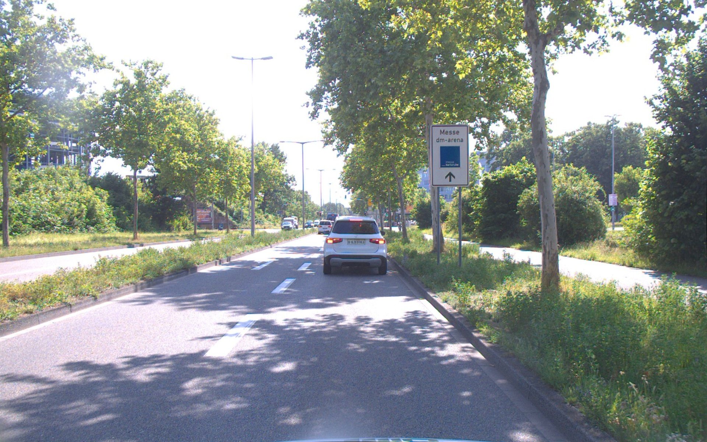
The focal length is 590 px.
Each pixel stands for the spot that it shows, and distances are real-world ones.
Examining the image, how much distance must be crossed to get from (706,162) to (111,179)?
233 ft

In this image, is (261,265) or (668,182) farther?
(261,265)

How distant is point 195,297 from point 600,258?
652 inches

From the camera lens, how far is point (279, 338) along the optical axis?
7.71 meters

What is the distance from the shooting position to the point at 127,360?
638 centimetres

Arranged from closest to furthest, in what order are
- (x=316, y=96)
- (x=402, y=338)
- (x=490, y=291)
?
(x=402, y=338), (x=490, y=291), (x=316, y=96)

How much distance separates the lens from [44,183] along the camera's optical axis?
56.4 m

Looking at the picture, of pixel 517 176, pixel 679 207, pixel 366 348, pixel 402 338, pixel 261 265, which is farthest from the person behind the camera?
pixel 517 176

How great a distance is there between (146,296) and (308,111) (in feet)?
43.0

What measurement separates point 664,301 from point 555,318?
12.2ft

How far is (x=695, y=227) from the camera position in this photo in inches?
653

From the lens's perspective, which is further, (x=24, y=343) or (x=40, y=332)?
(x=40, y=332)

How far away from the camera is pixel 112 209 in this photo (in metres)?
64.6

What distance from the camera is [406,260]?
18165 millimetres

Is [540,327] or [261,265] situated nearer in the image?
[540,327]

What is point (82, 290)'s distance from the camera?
1052 cm

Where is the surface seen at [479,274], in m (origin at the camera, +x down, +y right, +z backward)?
(1.23, 2.73, -13.47)

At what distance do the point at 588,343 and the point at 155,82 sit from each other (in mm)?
37934

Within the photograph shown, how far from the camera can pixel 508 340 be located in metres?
6.69

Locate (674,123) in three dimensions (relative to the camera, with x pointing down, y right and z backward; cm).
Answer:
(-259, 913, -1722)

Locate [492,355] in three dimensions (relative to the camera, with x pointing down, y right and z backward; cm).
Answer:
(146, 147, -660)

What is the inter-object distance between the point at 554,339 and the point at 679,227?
12998mm

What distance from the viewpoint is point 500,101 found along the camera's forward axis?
23349 millimetres
